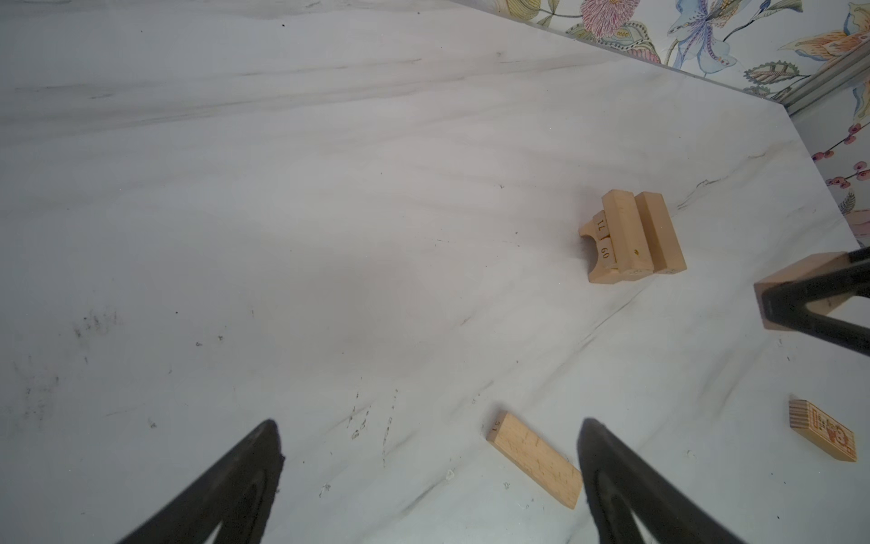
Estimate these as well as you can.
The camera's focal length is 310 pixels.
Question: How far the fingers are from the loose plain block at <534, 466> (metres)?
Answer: Estimated at 0.18 m.

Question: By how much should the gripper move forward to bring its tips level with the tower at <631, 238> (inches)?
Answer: I'd say 7 in.

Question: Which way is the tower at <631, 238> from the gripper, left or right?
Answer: Pretty sure it's right.

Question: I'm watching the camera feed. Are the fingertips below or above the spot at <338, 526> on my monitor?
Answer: In the picture, the fingertips are above the spot at <338, 526>.

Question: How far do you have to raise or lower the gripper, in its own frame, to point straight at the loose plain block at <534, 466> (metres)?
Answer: It's 0.14 m down in the gripper's frame.

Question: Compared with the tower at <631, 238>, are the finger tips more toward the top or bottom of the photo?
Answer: The finger tips are closer to the bottom edge than the tower at <631, 238>.

